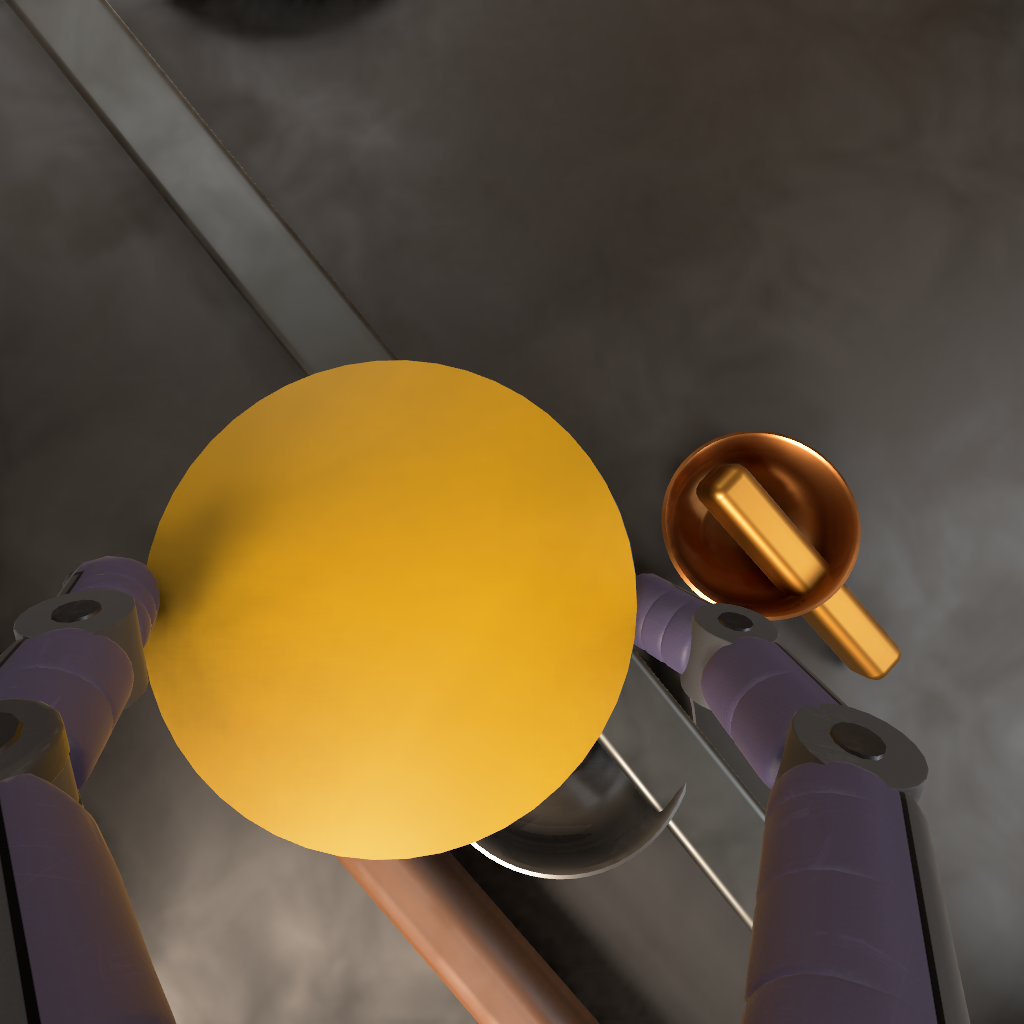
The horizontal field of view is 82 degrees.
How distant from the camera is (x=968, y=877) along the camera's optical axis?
265 mm

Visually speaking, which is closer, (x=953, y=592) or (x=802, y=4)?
(x=953, y=592)

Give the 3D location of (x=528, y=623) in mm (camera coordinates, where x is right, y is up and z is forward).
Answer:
(3, -23, 123)

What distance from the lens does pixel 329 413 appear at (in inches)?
5.10

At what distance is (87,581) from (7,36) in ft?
1.143

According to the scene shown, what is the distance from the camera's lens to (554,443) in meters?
0.130

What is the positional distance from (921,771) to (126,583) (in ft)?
0.454

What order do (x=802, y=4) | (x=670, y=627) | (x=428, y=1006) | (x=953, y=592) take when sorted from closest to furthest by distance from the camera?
(x=670, y=627) < (x=428, y=1006) < (x=953, y=592) < (x=802, y=4)

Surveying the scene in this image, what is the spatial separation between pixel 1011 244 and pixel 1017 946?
0.332 metres

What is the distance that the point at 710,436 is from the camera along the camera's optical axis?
0.281m

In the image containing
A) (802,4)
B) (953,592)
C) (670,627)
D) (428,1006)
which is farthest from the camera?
(802,4)

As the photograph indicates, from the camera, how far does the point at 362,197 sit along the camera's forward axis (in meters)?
0.288

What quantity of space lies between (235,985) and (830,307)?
16.27 inches

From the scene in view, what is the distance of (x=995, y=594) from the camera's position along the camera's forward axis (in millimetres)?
278

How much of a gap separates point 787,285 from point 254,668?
0.956 feet

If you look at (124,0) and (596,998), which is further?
(124,0)

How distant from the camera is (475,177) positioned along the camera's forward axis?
29.0cm

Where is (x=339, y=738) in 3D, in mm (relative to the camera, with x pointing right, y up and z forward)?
(-35, -46, 120)

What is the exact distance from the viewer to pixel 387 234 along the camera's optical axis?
0.939ft

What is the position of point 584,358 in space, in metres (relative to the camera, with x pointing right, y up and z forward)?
(0.035, 0.074, 0.283)

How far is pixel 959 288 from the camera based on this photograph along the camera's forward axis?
0.957 feet

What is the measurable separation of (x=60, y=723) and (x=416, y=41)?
0.345 meters

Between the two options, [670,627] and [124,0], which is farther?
[124,0]
